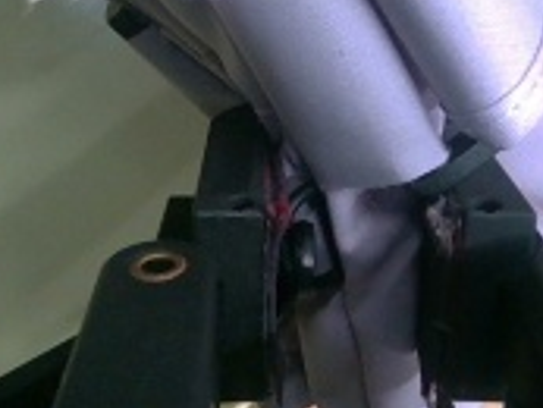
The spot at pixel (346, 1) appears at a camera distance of 7.1 cm.
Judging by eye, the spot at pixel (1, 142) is 21.0 cm from the camera.
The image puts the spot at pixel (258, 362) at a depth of 8.0 cm.
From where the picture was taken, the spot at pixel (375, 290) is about 9.0 cm away.
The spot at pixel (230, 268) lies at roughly 7.8 cm from the camera.
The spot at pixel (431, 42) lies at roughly 7.2 cm from the camera.
